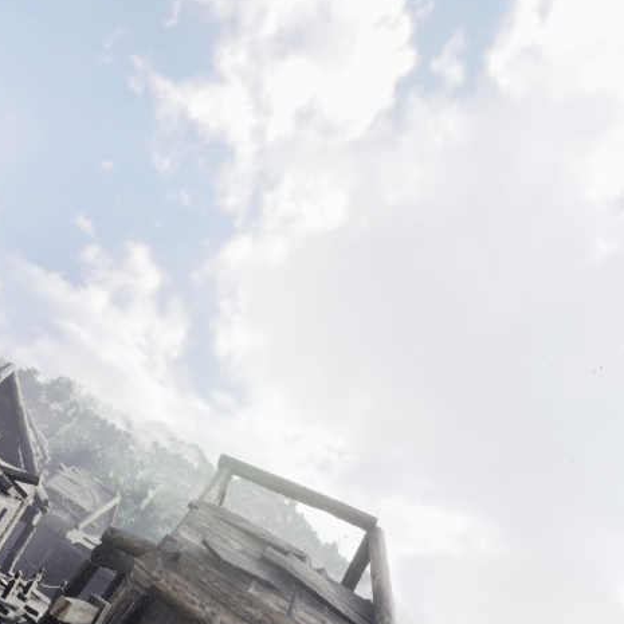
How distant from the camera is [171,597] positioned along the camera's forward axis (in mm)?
8168

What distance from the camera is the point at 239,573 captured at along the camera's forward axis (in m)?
9.05

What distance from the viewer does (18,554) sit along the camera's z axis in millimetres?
17449

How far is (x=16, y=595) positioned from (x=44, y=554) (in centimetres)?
1131

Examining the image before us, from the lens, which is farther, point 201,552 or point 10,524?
point 10,524

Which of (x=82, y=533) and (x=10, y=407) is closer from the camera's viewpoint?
(x=10, y=407)

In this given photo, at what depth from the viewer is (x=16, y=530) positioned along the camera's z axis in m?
26.6

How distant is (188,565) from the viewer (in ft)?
28.0

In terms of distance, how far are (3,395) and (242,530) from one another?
14331 millimetres

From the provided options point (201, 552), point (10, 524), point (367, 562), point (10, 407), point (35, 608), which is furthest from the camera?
point (10, 407)

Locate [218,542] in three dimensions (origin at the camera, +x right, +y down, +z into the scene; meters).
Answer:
(-1.99, 4.67, 9.24)

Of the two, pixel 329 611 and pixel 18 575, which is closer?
pixel 329 611

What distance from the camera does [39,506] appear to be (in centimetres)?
1797

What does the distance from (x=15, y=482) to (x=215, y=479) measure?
5.40 metres

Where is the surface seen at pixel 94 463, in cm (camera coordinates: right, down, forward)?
(-2381, 1617, 4692)

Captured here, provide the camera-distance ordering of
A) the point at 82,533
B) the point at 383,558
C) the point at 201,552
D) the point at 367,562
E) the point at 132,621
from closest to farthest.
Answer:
the point at 132,621 < the point at 201,552 < the point at 383,558 < the point at 367,562 < the point at 82,533

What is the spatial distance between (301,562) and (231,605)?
92.4 inches

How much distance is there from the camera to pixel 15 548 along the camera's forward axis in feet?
57.3

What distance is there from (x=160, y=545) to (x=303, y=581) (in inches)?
121

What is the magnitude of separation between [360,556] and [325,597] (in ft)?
14.8

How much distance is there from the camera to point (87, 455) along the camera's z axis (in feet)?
154

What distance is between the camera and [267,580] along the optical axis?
9.10m

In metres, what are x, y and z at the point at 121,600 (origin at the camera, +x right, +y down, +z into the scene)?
(-3.38, 4.99, 7.85)
